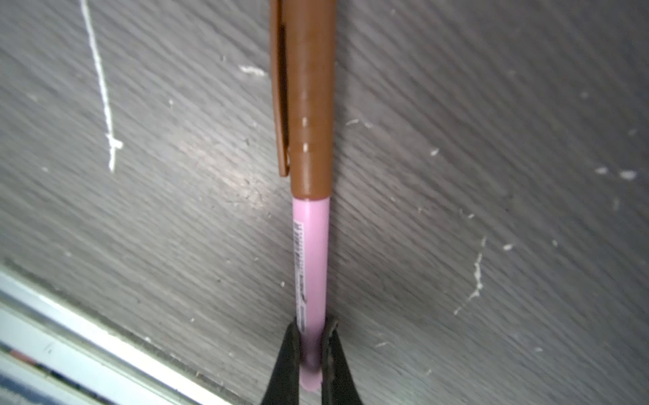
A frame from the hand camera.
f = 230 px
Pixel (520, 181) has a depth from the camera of 7.4 centimeters.
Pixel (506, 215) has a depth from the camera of 7.8 centimeters.
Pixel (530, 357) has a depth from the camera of 9.5 centimeters.
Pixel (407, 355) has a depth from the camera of 9.8 centimeters.
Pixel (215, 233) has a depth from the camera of 8.6 centimeters.
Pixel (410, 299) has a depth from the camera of 8.9 centimeters.
